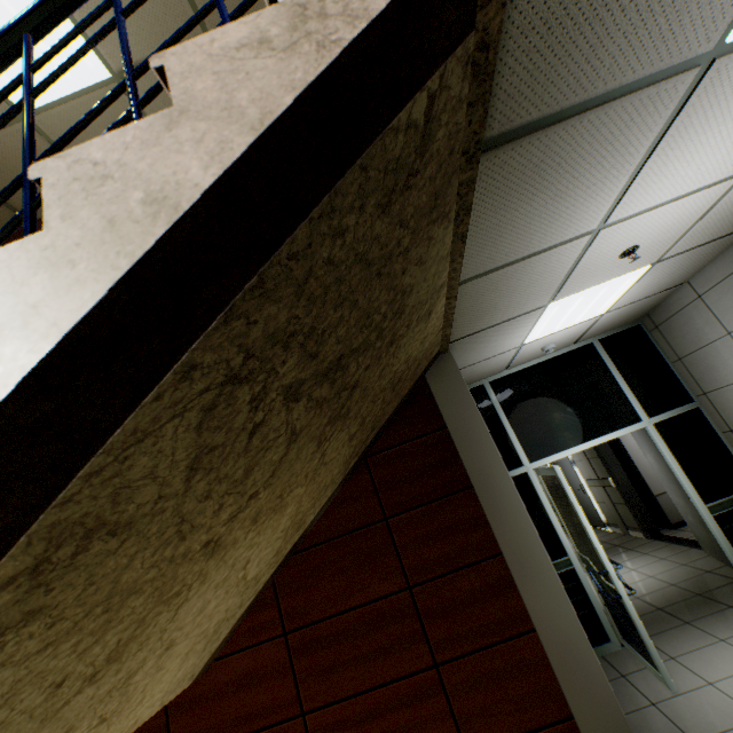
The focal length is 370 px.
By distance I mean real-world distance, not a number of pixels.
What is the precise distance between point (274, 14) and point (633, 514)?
906cm

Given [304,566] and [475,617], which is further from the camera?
[304,566]

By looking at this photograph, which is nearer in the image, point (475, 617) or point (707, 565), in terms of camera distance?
point (475, 617)

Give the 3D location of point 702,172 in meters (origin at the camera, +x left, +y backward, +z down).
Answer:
(-1.97, -2.15, -1.14)

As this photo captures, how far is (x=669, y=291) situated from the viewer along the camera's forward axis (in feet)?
14.0

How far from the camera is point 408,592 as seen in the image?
2.73m

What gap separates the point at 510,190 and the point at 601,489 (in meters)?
8.45

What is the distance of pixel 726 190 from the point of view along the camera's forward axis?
8.18 feet

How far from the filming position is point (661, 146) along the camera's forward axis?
5.89ft

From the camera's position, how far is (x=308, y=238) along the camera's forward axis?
0.89 metres

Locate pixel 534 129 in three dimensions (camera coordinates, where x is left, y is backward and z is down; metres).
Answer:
(-0.66, -1.45, -0.94)

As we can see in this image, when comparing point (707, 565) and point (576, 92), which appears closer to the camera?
point (576, 92)

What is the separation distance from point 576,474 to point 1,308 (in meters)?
10.5

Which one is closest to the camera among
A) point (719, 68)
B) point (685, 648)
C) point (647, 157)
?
point (719, 68)

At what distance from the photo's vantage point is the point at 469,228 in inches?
73.4

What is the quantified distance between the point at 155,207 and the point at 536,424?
5.08 meters

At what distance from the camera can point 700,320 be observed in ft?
13.7

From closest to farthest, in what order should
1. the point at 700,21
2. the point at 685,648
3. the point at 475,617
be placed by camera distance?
the point at 700,21 < the point at 475,617 < the point at 685,648

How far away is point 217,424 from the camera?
102 centimetres

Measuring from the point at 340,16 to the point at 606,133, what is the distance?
145 cm

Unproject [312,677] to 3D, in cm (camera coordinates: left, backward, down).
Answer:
(39, -265, 225)

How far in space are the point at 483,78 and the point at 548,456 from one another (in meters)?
4.59

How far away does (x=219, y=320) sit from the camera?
0.80 m
